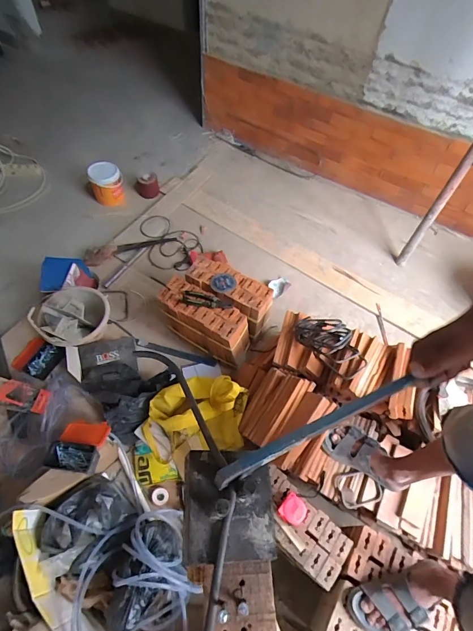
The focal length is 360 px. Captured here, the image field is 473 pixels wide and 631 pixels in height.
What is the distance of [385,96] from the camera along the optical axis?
1.671m

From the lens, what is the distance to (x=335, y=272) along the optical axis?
1.713 metres

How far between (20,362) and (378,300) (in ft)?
4.917

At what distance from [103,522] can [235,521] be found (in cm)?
83.7

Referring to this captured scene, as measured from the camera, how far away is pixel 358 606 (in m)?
0.851

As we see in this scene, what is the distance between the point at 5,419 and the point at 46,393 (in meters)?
0.154

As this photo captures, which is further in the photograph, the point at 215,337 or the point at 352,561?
the point at 215,337

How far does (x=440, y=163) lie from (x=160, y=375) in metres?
1.653

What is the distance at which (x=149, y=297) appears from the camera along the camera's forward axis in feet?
5.298

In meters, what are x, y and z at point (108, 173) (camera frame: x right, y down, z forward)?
(-0.640, -0.711, 1.787)

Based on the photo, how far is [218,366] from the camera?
1.439 meters

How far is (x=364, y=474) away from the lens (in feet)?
3.463

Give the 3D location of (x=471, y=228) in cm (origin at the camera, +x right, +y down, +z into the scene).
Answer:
(118.9, -44.0, 180.6)

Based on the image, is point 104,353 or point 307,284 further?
point 307,284

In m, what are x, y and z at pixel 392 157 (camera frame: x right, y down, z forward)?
(0.753, -0.758, 1.713)

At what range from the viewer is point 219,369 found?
1436 millimetres

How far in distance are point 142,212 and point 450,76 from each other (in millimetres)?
1528

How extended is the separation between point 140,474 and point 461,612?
36.15 inches

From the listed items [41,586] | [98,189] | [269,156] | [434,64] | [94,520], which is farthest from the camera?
[269,156]

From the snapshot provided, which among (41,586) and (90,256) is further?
(90,256)

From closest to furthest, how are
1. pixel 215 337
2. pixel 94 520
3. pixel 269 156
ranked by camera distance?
pixel 94 520 < pixel 215 337 < pixel 269 156

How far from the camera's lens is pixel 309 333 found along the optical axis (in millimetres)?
1196

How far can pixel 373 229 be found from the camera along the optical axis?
73.60 inches
